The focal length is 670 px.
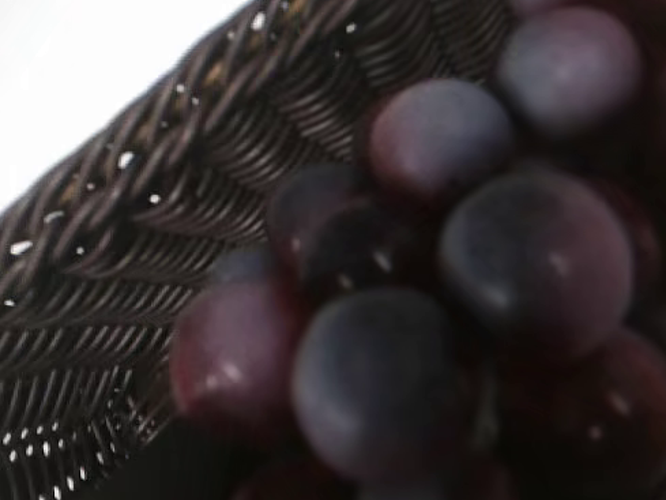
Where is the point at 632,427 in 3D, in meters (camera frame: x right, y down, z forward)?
(0.032, 0.019, 0.073)

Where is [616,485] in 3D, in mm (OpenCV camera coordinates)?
(31, 25, 74)

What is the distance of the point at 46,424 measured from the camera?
100 millimetres

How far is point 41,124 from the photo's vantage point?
0.770ft

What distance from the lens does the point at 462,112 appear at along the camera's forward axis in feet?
0.275

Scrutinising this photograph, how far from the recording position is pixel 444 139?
0.270 feet

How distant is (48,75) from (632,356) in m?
0.219

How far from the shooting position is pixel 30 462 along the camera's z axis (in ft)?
0.315

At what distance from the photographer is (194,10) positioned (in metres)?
0.228

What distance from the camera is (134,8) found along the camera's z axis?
0.753 ft

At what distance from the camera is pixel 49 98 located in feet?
0.768

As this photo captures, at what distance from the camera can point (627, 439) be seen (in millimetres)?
73

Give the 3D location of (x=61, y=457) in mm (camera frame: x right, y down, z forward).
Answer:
(-41, 31, 104)
